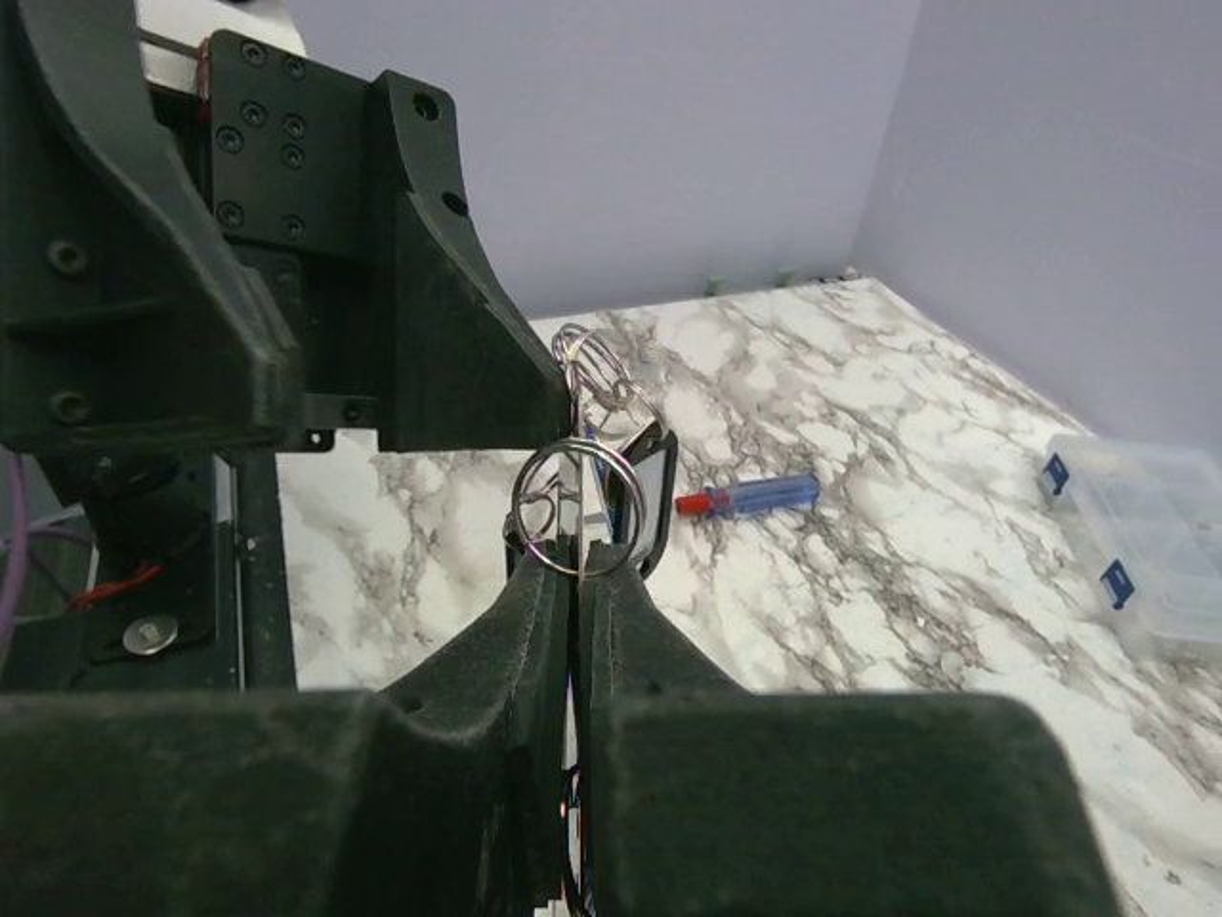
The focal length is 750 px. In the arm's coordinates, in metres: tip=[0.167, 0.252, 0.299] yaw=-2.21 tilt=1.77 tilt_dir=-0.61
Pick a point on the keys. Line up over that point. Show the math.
Keys: at (596, 488)
Spot straight below the gripper: (587, 562)
Error right in the picture ≈ 0.001 m
Error up in the picture ≈ 0.011 m
Picture right, in the arm's axes = (cos(yaw), sin(yaw)) = (cos(-2.21), sin(-2.21)) = (-0.597, -0.803)
Picture up, in the arm's axes = (-sin(yaw), cos(yaw)) = (0.803, -0.597)
Move = error right * picture right + error up * picture up = 0.001 * (-0.597, -0.803) + 0.011 * (0.803, -0.597) = (0.008, -0.007) m
Target = tip + move = (0.167, 0.252) + (0.008, -0.007) = (0.175, 0.245) m
Distance to move = sqrt(0.008^2 + (-0.007)^2) = 0.011 m
Lined up before moving (within 0.02 m)? 0.011 < 0.02, so yes
